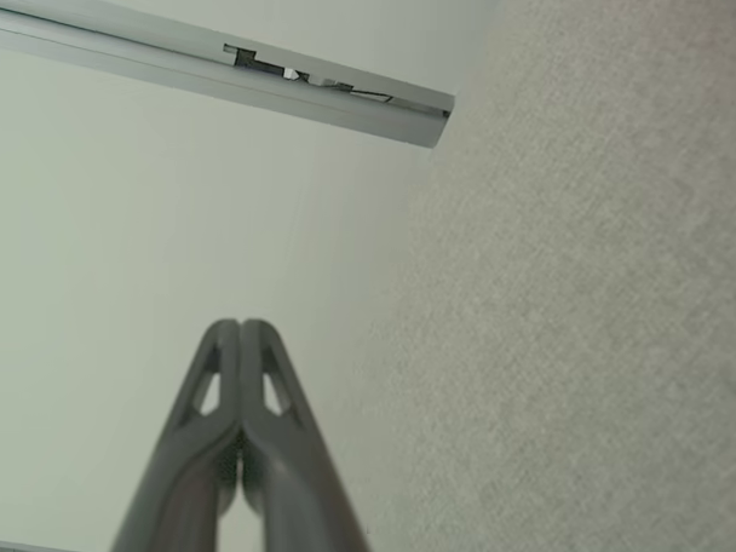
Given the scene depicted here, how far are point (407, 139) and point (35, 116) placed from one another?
42.4 centimetres

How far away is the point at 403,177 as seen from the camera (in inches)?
29.00

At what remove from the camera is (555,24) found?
28.9 cm

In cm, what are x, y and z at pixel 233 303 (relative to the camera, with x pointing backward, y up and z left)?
(-80.3, -3.6, 18.8)

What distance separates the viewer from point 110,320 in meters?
0.790

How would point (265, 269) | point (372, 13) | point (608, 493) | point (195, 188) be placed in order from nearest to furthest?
point (608, 493), point (372, 13), point (195, 188), point (265, 269)

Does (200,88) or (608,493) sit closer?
(608,493)

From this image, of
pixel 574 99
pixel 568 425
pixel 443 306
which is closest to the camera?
pixel 568 425

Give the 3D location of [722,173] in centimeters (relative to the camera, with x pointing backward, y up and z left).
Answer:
(-18.5, 2.8, -9.5)

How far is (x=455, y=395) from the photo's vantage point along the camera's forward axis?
286 mm

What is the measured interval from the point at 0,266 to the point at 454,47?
615mm

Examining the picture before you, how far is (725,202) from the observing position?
0.597 feet

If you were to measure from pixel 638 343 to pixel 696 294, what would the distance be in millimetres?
23

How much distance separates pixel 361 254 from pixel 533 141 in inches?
20.46

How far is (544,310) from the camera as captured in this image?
0.242 m

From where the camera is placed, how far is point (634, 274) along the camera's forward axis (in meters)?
0.205

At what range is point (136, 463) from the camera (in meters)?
0.970

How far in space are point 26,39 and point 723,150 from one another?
0.626m

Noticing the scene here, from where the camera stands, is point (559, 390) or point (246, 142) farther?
point (246, 142)

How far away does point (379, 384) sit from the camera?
378mm

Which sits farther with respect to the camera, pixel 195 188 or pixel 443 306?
pixel 195 188

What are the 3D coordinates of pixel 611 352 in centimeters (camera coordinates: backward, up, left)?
(-20.6, -2.5, -7.6)

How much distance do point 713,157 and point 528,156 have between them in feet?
0.320
